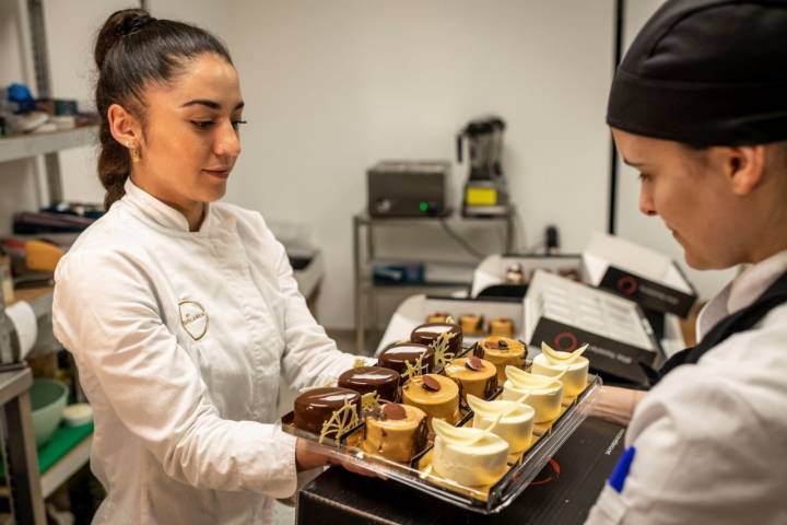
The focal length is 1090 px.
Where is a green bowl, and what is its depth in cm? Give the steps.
Position in the image: (47, 407)
Edges: (40, 445), (50, 380)
Apparent size = sqrt((50 - 40)^2 + (445 - 380)^2) = 66 px
True size: about 11.7 cm
Distance = focal length * true size / apparent size = 1090 * 11.7 / 66 = 193.2 cm
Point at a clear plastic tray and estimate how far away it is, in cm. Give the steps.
Position in the image: (449, 488)
Edges: (285, 431), (583, 420)
Apparent size = sqrt((583 - 285)^2 + (431 - 420)^2) = 298 px
True size: about 29.4 cm
Distance = focal length * true size / apparent size = 1090 * 29.4 / 298 = 107.5 cm
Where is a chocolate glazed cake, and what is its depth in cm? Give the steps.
Position in the image: (321, 407)
Edges: (293, 419), (356, 392)
Apparent size = sqrt((356 - 293)^2 + (419 - 392)^2) = 69 px
True size: about 7.1 cm
Distance = focal length * true size / apparent size = 1090 * 7.1 / 69 = 112.2 cm
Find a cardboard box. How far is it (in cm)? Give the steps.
Position in the image: (590, 325)
Edges: (527, 294), (656, 358)
Apparent size = sqrt((656 - 527)^2 + (358 - 294)^2) = 144 px
True size: about 23.9 cm
Distance = focal length * true size / apparent size = 1090 * 23.9 / 144 = 180.9 cm
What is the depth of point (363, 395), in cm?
114.7
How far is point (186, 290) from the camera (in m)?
1.333
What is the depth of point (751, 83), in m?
0.905
